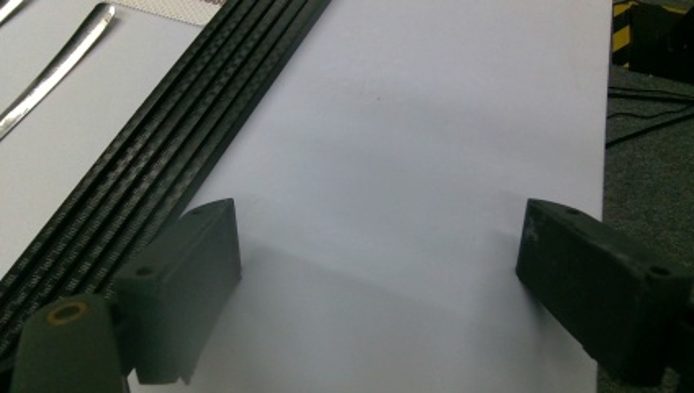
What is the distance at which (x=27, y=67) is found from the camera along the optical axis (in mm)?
139

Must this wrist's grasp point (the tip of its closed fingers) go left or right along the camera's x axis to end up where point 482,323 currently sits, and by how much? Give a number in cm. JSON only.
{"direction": "right", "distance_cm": 2.8}

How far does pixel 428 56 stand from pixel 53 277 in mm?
145

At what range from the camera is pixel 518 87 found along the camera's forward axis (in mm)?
134

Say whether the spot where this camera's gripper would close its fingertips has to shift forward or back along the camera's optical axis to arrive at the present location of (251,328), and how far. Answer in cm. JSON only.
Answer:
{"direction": "back", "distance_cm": 1.7}

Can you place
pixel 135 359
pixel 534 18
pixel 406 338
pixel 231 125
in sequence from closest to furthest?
pixel 135 359 → pixel 406 338 → pixel 231 125 → pixel 534 18

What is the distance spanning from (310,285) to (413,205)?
40 millimetres

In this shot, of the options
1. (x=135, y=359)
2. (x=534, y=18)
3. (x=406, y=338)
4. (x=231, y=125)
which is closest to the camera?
(x=135, y=359)

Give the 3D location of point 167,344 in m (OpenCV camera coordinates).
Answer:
(-0.031, 0.026, 0.061)

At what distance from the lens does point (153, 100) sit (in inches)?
4.92

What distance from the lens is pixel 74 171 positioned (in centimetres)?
11.7

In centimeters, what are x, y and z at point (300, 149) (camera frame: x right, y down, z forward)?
(-1.6, -1.5, 12.1)

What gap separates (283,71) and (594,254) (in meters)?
0.12

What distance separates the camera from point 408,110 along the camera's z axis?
0.13 m

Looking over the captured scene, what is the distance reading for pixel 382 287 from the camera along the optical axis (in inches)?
3.93

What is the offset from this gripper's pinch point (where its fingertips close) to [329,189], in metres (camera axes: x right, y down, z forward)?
(-0.014, -0.008, 0.002)

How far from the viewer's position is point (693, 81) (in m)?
0.95

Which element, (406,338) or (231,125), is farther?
(231,125)

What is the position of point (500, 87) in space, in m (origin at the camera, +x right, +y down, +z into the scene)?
(0.058, -0.041, 0.134)

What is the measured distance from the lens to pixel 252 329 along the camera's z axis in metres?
0.10

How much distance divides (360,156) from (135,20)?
117mm

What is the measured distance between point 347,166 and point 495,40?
8.6 centimetres

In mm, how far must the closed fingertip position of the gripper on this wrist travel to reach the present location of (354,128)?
33

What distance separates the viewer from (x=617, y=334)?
2.41 inches

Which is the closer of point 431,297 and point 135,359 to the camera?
point 135,359

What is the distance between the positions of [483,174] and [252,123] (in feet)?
0.27

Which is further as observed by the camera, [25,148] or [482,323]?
[25,148]
